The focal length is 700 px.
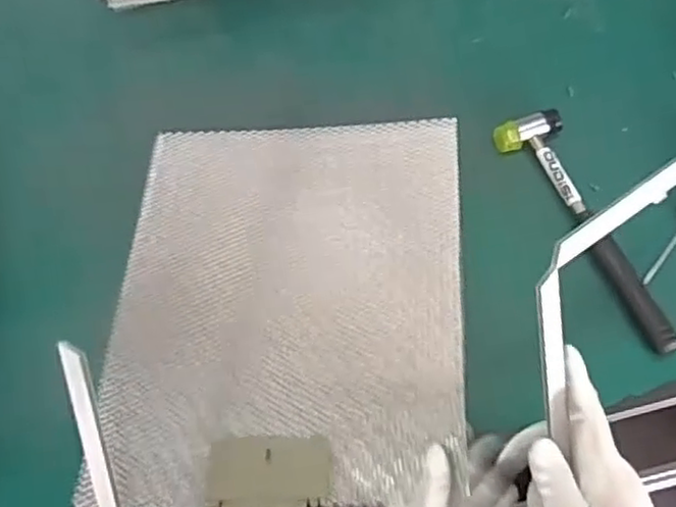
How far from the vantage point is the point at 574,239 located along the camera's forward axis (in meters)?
0.421

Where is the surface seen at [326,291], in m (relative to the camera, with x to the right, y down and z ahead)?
(-0.007, 0.031, 0.580)

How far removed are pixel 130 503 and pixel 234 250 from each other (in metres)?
0.210

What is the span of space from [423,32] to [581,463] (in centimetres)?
48.7

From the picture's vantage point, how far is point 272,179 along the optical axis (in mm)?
636

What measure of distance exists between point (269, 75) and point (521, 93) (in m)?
0.257

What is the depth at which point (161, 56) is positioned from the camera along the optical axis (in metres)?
0.718

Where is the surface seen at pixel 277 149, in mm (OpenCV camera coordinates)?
(-51, -94, 646)

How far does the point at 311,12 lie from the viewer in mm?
753

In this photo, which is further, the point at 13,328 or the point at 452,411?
the point at 13,328

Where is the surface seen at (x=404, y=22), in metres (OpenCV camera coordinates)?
(0.074, -0.246, 0.743)

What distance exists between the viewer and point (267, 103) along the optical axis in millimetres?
725

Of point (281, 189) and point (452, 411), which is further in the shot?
point (281, 189)

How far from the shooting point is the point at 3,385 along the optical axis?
61.1 cm

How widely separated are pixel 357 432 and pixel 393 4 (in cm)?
46.9

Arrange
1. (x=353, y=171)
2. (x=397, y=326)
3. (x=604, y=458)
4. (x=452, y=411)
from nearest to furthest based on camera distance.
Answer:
(x=604, y=458) < (x=452, y=411) < (x=397, y=326) < (x=353, y=171)

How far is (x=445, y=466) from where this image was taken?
0.451 meters

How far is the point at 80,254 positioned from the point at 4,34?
23.7 centimetres

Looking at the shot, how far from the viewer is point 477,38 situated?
71.5 cm

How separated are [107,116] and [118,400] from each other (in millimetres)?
282

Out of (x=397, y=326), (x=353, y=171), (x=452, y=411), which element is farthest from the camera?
(x=353, y=171)

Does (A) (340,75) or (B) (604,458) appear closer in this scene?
(B) (604,458)

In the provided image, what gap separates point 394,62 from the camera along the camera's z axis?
729 mm
